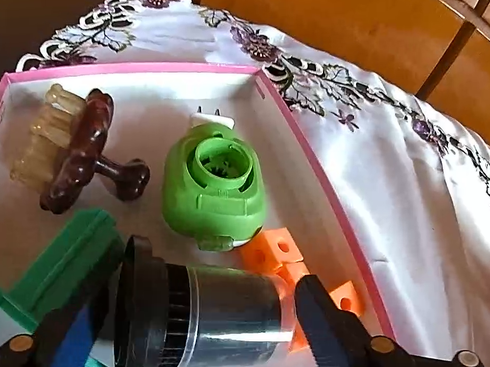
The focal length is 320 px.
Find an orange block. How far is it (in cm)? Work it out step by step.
Pixel: (268, 250)
Endpoints: (243, 262), (293, 240)
Size in pixels = √((293 - 243)² + (262 - 240)²) = 55 px
Actual size ≈ 2.8 cm
Distance from the camera = focal length × actual size / size in pixels = 320 × 2.8 / 55 = 16.3 cm
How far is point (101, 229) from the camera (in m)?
0.128
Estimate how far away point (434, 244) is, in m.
0.218
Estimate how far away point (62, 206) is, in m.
0.143
